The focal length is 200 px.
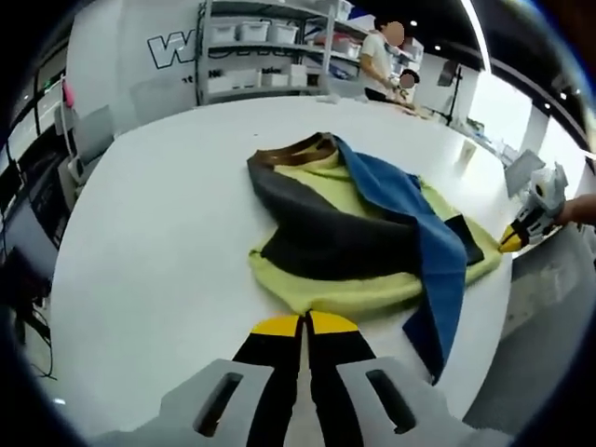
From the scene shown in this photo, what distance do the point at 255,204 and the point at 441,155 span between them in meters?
0.64

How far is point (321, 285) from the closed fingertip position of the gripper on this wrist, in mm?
36

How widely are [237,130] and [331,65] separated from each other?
359.2 cm

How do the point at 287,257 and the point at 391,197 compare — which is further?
the point at 391,197

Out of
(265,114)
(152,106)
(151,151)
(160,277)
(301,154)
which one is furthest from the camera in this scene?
(152,106)

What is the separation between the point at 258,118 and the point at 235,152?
11.10 inches

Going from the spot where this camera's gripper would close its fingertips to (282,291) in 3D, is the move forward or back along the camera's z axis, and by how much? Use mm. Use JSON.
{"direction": "forward", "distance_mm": 29}

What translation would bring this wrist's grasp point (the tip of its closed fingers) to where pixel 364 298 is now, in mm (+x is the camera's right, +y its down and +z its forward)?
(48, 4, 7)

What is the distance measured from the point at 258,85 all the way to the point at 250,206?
2.56 metres

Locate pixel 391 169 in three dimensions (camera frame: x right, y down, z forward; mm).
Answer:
(147, -87, 293)

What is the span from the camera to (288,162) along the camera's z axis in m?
0.31

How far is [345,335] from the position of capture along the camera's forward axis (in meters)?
0.08

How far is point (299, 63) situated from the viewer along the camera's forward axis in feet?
7.79

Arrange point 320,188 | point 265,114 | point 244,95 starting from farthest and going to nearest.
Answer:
1. point 244,95
2. point 265,114
3. point 320,188

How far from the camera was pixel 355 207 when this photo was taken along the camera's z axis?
247 mm

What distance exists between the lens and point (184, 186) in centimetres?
26.8

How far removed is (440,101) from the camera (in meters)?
3.20

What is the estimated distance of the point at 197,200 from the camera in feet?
0.80

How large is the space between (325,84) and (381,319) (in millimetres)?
1603

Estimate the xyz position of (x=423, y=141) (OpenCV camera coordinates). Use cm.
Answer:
(46.8, -31.7, 61.1)

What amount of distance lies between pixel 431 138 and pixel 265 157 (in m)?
0.81

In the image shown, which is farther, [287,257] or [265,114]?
[265,114]

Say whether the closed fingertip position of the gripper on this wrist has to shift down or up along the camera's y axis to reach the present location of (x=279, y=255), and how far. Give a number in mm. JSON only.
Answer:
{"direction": "up", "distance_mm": 20}

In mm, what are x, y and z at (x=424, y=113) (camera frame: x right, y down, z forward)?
(1160, -1044, 1394)

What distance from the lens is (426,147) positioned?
555mm

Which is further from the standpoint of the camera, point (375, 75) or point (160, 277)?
point (375, 75)

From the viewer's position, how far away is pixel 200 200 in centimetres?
24.6
